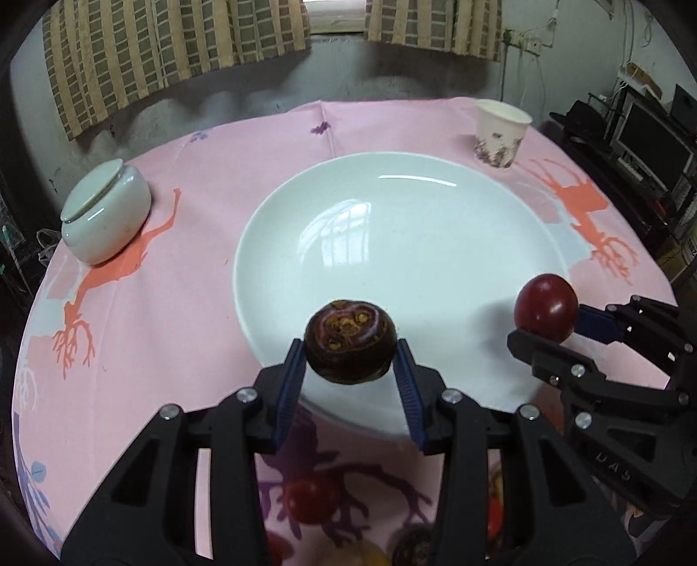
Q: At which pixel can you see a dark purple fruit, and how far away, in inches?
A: (351,347), 4 inches
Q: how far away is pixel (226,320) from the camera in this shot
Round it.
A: Approx. 7 inches.
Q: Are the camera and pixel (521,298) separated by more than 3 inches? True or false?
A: True.
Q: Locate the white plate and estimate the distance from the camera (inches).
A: (500,208), 9 inches
